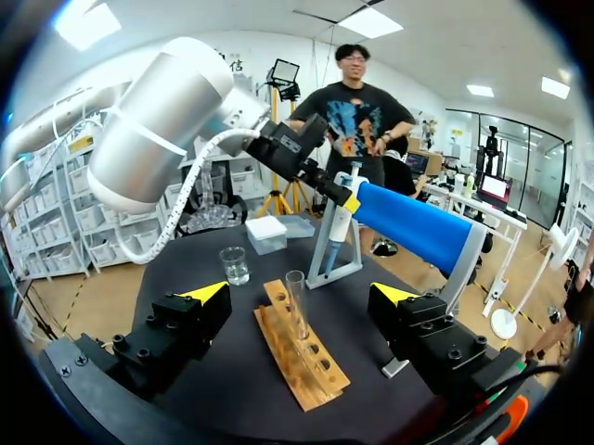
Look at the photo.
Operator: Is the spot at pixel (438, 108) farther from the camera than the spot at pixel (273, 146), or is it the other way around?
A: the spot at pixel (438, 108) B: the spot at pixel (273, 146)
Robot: A
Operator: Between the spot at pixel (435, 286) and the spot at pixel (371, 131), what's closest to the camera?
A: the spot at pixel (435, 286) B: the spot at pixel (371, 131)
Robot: B
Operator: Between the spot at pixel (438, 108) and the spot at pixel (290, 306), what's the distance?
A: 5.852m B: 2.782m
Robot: A
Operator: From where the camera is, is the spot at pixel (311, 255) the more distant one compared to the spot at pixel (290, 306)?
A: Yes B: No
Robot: A
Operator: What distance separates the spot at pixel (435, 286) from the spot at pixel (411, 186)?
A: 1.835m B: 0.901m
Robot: B
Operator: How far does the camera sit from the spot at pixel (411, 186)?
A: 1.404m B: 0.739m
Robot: A
